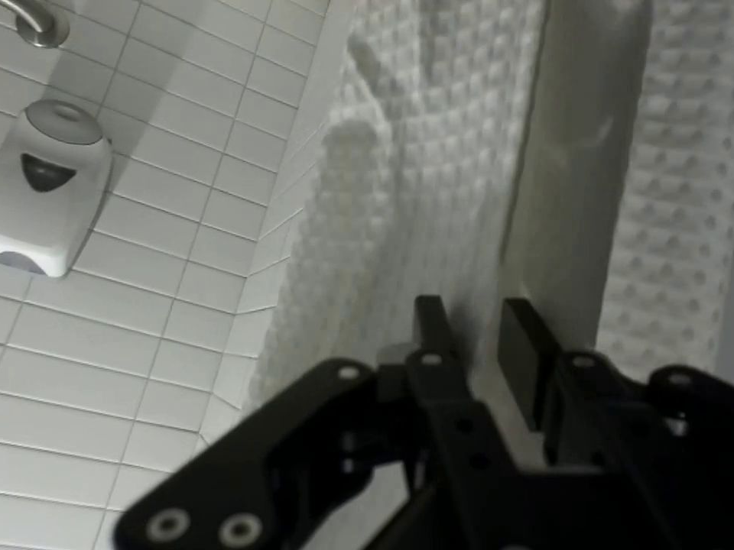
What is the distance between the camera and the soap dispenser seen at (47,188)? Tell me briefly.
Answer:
Roughly 92.6 centimeters from the viewpoint.
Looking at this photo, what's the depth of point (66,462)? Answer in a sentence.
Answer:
The depth is 98.6 centimeters.
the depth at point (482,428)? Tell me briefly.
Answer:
Depth: 9.4 centimeters.
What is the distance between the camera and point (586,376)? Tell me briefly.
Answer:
Roughly 12.0 centimeters.
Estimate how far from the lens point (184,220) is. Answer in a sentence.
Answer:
It's roughly 108.4 centimeters from the lens.
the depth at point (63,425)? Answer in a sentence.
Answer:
That's 98.7 centimeters.
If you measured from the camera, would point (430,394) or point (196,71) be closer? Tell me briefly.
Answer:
Going with point (430,394).
